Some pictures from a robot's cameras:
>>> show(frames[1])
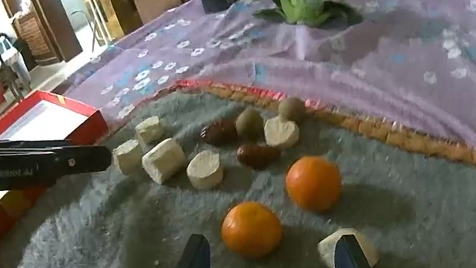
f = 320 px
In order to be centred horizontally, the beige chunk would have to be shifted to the right.
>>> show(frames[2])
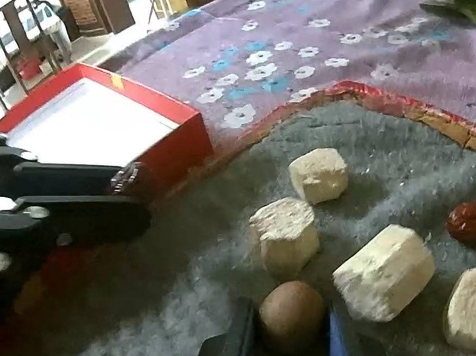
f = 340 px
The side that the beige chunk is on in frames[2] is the right.
